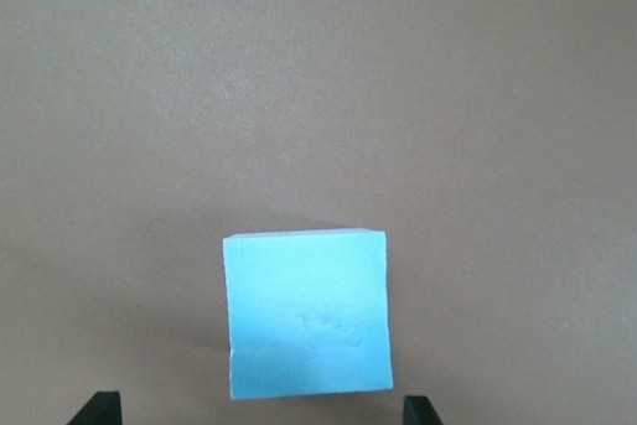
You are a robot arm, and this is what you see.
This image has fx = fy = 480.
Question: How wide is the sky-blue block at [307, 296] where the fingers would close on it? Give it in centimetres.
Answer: 6cm

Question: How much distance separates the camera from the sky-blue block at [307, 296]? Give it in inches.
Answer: 7in

